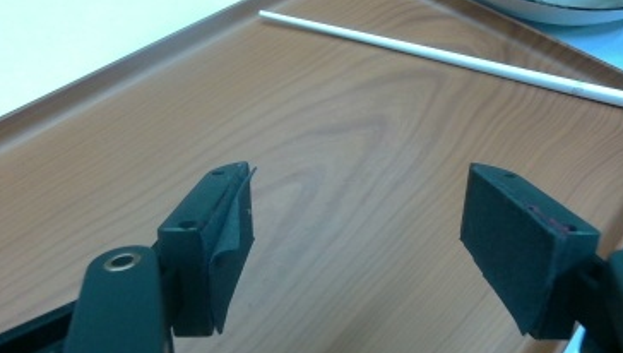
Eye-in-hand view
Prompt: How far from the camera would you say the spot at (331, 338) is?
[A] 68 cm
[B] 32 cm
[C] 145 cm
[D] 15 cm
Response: D

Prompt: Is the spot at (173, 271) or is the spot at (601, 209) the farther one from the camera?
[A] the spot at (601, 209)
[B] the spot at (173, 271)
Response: A

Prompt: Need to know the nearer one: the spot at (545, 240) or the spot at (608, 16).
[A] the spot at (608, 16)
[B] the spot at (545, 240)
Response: B

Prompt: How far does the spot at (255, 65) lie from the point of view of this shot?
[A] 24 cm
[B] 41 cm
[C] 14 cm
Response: A

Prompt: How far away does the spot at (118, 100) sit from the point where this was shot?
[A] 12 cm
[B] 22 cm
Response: B

